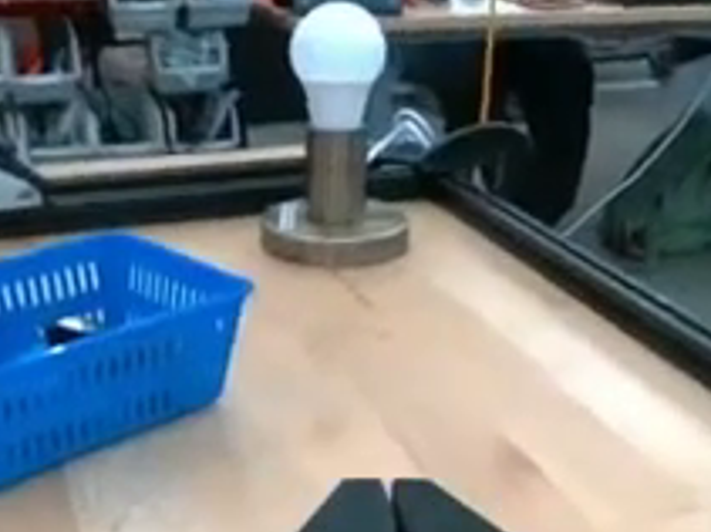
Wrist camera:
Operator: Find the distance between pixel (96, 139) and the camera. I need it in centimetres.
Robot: 225.2
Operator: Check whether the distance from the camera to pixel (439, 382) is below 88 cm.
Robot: yes
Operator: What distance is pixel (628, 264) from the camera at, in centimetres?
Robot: 297.1
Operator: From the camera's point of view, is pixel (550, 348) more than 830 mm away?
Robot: no
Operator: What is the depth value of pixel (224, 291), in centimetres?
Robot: 49.9
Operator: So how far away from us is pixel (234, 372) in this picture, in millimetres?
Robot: 531
